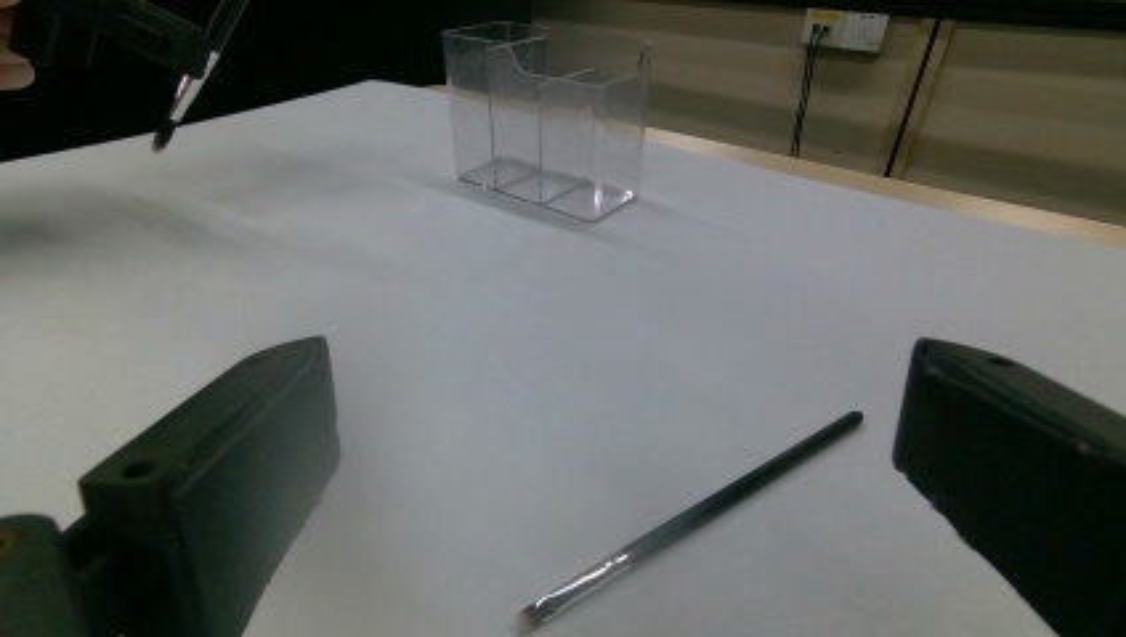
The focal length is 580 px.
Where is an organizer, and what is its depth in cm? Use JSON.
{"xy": [545, 86], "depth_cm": 33.7}
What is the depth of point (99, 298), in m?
0.296
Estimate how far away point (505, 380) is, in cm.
24.5
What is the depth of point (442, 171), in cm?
44.4
